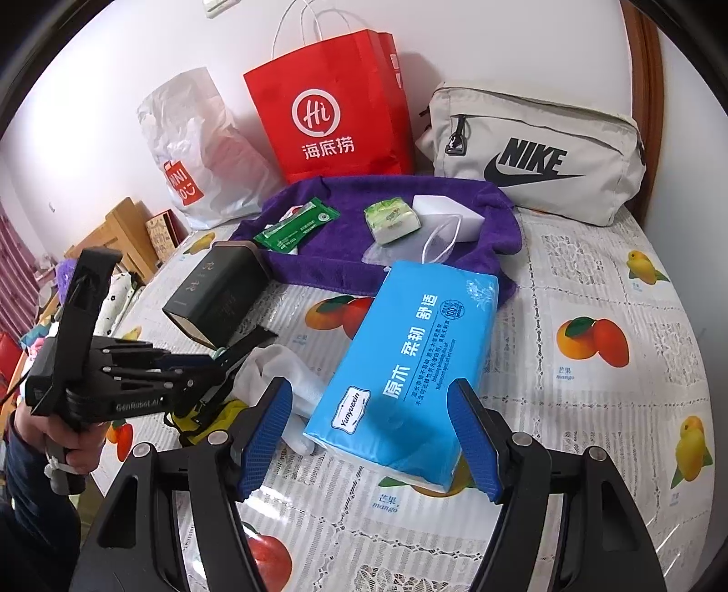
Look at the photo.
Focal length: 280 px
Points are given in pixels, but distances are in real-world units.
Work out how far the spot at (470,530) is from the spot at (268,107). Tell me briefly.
~22.9 inches
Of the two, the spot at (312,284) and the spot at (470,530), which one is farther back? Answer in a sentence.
The spot at (312,284), it's more distant.
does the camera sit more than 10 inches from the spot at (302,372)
nope
